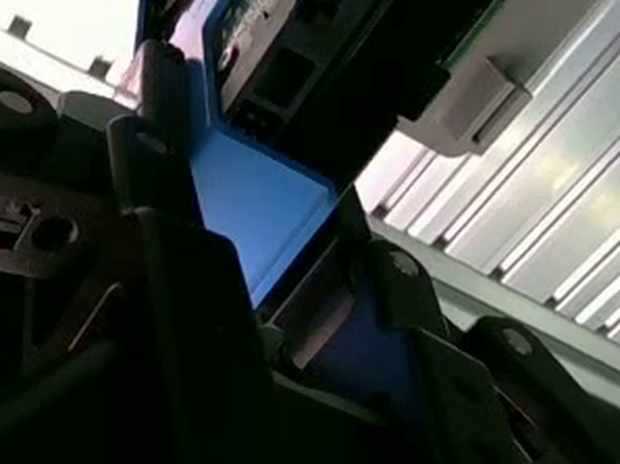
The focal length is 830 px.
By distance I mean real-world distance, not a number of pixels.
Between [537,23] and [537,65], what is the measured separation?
0.067ft

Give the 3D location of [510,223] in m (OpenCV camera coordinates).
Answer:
(0.100, -0.005, 0.443)

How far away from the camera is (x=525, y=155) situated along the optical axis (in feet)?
1.379

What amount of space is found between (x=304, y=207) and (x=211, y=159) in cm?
1.8

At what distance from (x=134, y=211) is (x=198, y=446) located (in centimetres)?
3.6

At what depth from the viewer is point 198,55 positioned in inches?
5.88

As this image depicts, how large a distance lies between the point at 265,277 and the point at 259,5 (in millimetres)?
46

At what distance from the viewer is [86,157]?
114mm

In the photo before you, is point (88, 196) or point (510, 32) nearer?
point (88, 196)

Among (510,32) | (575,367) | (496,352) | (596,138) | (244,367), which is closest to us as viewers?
(244,367)

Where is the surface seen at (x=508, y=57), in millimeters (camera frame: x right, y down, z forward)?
(87, -78, 381)

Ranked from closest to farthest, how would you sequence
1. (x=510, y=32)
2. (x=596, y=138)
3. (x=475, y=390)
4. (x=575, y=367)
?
(x=475, y=390) < (x=510, y=32) < (x=596, y=138) < (x=575, y=367)

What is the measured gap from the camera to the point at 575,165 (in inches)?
16.84

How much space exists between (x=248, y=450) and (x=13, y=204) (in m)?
0.050

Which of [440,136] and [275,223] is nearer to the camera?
[275,223]

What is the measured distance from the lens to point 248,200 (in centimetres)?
13.6

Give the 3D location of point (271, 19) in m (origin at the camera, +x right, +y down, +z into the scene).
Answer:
(-0.006, -0.034, 0.131)

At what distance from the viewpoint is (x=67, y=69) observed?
35.8cm

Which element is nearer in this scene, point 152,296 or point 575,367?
point 152,296

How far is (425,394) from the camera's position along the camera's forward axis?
0.098 meters

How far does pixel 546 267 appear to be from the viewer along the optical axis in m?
0.463

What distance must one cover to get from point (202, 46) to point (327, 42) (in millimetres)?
32

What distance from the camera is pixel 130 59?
35.9 cm
